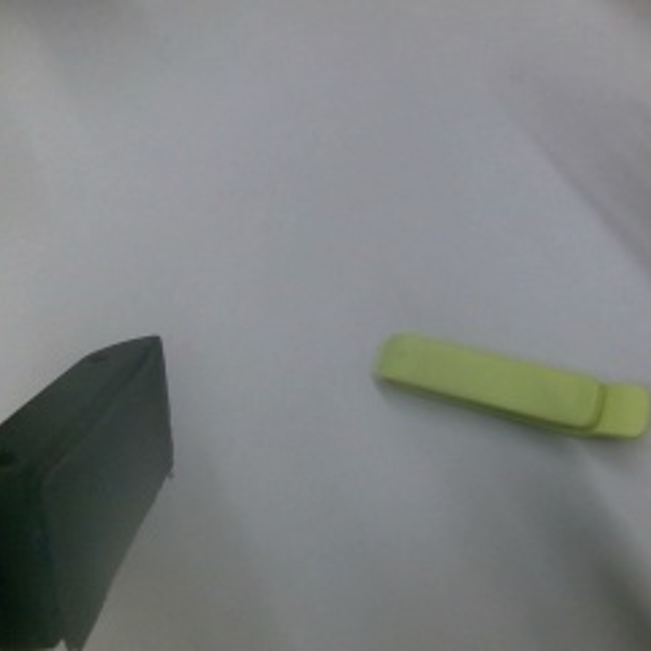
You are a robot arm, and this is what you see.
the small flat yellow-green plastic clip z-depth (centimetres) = 14
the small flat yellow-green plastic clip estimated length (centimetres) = 7
